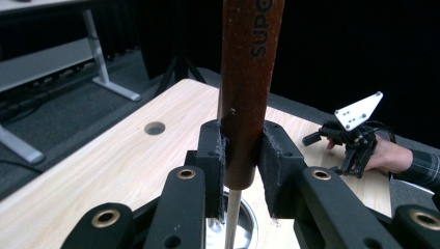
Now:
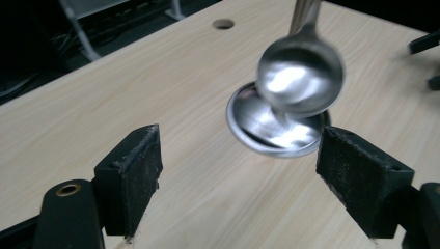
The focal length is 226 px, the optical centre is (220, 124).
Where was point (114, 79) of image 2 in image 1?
[43, 213]
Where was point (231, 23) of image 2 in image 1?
[163, 126]
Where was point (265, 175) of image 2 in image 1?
out of view
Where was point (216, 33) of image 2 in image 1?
[149, 140]
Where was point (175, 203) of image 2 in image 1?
out of view
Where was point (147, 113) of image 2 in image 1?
out of view
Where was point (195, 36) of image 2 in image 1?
[129, 146]
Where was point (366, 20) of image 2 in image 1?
[272, 112]
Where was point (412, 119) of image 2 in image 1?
hidden
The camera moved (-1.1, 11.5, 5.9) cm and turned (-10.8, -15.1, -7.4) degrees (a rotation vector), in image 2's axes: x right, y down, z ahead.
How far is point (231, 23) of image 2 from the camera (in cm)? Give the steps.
Match in image 1: (163, 126)
Lens distortion: small
With the camera's turn undone = (163, 126) rotated by (10.8, 15.1, 7.4) degrees = (226, 80)
Parallax in y = 80 - 23 = 57 px
Pixels from centre = 80 - 124 = -44 px
Depth = (focal length · move down - pixels from centre · move ahead) / parallax = (226 · 11.5 - (-44) · 5.9) / 57 = (2599 - (-259.6)) / 57 = 2858.6 / 57 = 50.2 cm
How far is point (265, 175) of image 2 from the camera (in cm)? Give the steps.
Match in image 1: out of view, so can't triangulate
Estimated depth ≈ 27.1 cm
